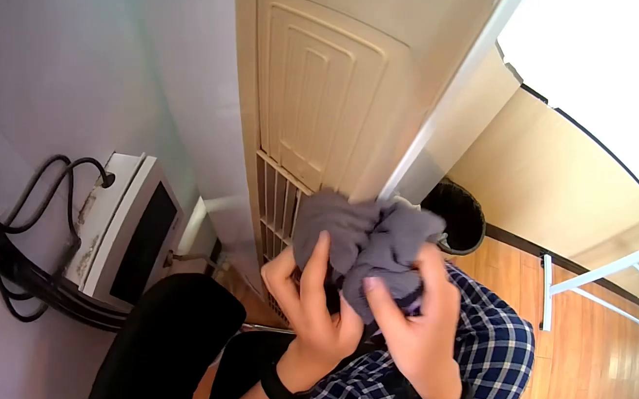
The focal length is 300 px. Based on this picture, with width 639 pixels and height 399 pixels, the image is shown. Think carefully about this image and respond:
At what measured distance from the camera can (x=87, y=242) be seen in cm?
29.2

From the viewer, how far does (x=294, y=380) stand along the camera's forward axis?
0.841 ft

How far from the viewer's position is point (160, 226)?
16.99 inches

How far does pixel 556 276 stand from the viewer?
1.31 meters

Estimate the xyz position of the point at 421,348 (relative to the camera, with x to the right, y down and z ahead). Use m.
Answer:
(0.075, 0.105, 0.190)

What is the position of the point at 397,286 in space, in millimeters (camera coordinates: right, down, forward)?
(51, 55, 184)

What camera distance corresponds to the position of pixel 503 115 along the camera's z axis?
0.73 meters

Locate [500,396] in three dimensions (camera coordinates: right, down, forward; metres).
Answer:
(0.238, 0.239, 0.273)

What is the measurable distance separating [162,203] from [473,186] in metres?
0.99

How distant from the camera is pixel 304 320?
0.20 meters

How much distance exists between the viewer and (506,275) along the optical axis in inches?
47.36

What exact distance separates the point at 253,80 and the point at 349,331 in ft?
0.64

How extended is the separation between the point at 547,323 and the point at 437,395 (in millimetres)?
1410

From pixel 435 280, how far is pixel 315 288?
3.17 inches

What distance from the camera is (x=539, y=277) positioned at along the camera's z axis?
4.148ft

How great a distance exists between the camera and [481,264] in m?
1.23
